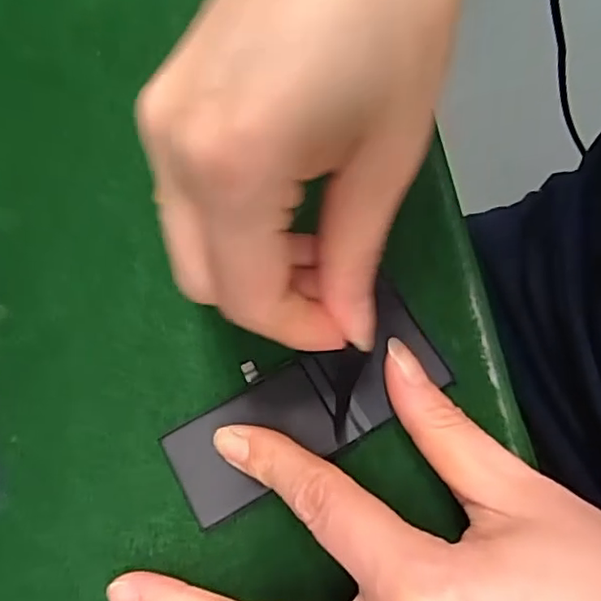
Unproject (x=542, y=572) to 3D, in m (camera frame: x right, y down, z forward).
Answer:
(0.057, 0.064, 0.143)

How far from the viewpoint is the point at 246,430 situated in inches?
7.43

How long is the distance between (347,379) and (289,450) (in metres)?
0.033

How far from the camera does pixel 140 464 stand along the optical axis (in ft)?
0.651

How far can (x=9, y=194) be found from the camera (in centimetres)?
24.3

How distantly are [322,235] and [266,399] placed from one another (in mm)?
67

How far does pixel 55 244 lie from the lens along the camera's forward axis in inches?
9.17

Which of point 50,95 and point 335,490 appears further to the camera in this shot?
point 50,95

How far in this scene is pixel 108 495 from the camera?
0.195m

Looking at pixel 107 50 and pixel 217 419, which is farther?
pixel 107 50

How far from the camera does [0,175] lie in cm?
24.7

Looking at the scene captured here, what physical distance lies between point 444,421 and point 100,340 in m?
0.123

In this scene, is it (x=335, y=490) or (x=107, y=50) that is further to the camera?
(x=107, y=50)

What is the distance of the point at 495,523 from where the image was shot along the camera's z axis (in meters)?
0.163

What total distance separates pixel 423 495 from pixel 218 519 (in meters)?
0.065

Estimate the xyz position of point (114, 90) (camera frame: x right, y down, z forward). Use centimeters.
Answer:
(-8.1, -9.1, 26.1)

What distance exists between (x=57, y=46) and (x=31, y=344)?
14.3 centimetres

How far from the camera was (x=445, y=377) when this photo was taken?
0.203 m

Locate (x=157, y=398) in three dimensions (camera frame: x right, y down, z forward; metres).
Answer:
(-0.049, 0.034, 0.207)

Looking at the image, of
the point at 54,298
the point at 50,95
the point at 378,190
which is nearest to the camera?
the point at 378,190

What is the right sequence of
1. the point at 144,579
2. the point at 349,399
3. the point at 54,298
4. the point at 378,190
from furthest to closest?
1. the point at 54,298
2. the point at 349,399
3. the point at 144,579
4. the point at 378,190

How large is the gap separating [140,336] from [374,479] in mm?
95

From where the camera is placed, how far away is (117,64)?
0.266 metres
